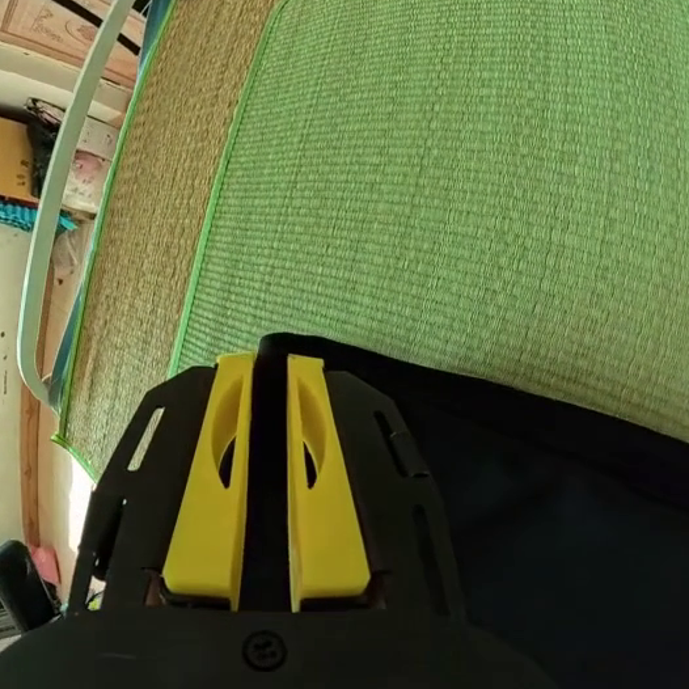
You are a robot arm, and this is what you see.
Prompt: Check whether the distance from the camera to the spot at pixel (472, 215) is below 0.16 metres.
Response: nope

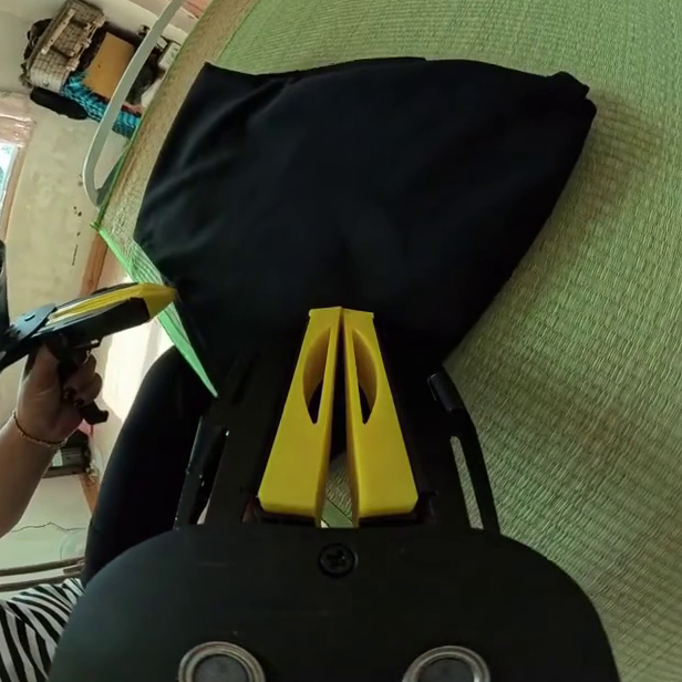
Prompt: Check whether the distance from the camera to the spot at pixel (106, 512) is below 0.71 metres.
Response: yep

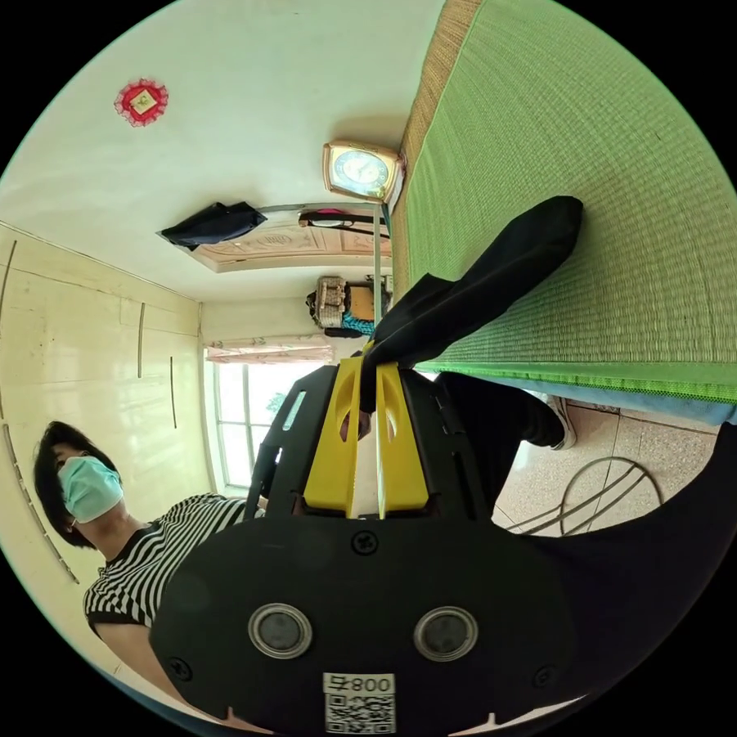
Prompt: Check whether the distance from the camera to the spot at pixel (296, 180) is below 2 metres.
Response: yep

